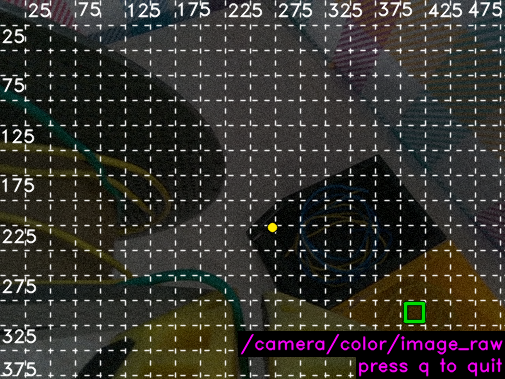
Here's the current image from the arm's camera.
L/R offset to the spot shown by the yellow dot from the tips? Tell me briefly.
I'd say 2.6 centimeters right.
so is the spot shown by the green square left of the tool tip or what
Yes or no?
No.
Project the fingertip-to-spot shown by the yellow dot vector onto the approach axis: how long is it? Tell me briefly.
Approx. 25.3 centimeters.
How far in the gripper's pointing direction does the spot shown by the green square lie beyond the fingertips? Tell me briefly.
19.2 centimeters from the fingertips.
